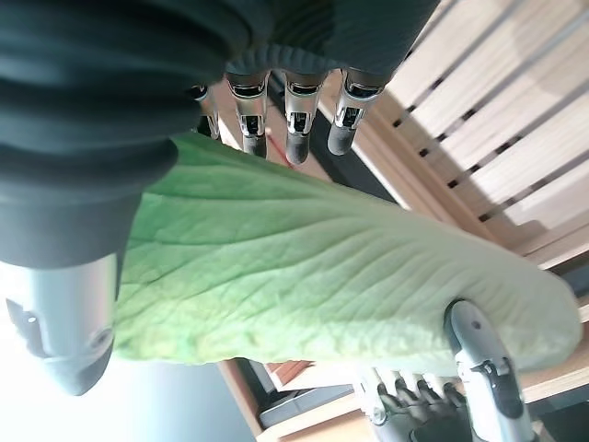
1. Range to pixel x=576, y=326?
approximately 6.5 in
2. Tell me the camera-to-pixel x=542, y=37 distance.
approximately 16.1 in
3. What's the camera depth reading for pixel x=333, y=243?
approximately 3.9 in
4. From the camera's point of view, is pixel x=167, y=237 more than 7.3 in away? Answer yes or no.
no
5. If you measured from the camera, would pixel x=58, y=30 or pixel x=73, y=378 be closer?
pixel x=58, y=30
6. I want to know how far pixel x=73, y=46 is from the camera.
approximately 1.5 in
